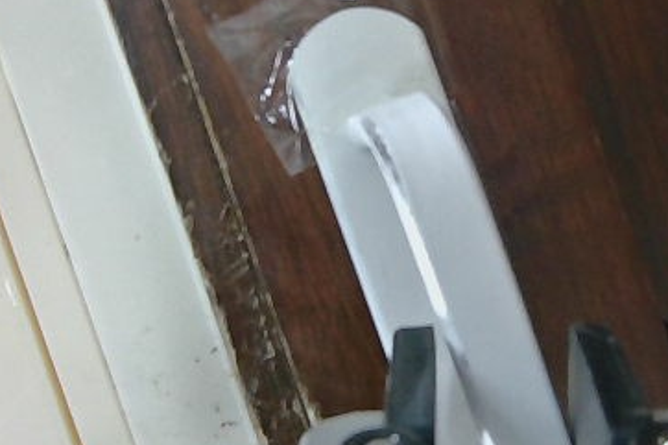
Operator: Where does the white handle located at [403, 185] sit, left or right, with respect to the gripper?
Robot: left
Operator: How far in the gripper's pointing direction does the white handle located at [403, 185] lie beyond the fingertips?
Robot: 0.6 inches
